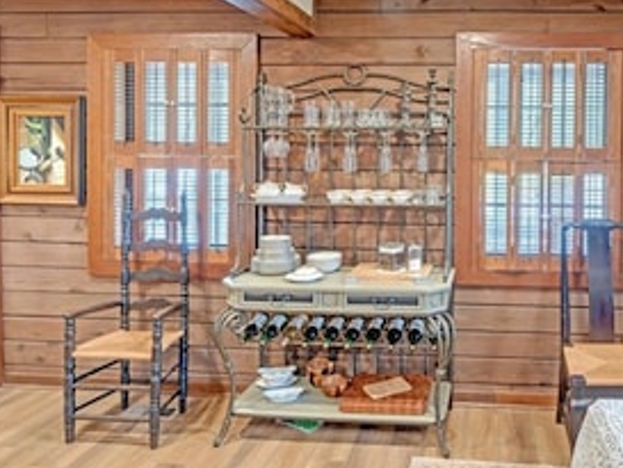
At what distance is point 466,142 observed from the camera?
3229mm

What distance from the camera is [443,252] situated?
3.38 meters

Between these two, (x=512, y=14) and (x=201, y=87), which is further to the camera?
(x=201, y=87)

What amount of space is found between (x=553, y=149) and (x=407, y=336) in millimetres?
1258

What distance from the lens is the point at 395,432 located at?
10.8 feet

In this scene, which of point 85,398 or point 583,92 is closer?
point 583,92

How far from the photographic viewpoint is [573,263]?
316cm

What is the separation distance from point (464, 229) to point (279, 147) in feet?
3.66

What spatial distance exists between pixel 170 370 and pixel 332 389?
36.6 inches

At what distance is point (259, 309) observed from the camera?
10.6 ft

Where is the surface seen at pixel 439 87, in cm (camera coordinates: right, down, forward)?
(70, -79, 318)

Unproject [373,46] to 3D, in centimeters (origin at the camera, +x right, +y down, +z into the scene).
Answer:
(35, -105, 332)

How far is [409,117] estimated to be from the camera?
3.26 metres

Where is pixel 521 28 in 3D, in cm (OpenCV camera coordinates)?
(115, -113, 307)

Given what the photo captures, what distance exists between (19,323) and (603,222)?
3456 mm

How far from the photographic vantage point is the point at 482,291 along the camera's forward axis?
11.0ft

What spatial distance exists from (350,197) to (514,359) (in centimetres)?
130

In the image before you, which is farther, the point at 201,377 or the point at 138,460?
the point at 201,377

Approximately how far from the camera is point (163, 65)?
369cm

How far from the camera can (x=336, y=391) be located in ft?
11.0

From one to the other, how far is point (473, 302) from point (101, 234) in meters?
2.18
